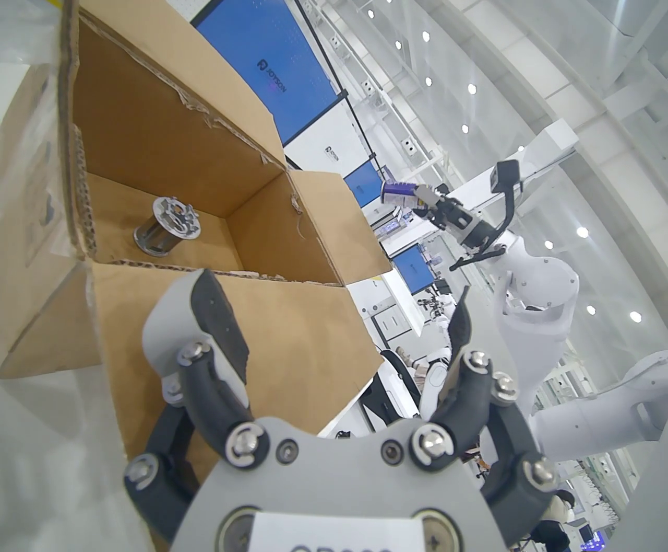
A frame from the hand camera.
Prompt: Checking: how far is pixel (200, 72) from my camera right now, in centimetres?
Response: 28 cm

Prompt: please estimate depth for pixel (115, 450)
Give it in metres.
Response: 0.19 m

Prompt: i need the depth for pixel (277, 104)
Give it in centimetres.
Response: 257 cm

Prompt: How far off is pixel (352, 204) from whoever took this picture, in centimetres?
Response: 48 cm

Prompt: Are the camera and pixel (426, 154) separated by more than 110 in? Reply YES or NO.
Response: YES

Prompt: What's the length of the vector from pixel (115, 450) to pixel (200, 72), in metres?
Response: 0.39 m

